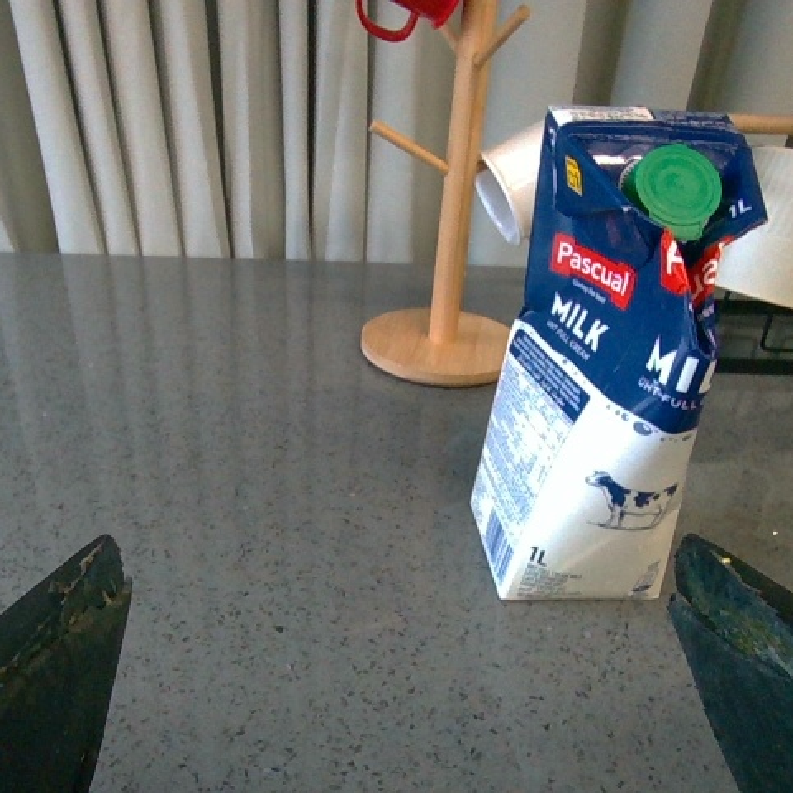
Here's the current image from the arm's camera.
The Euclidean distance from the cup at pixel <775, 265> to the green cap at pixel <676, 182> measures 295 millimeters.
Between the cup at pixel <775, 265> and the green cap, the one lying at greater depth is the cup.
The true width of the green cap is 30 millimeters.
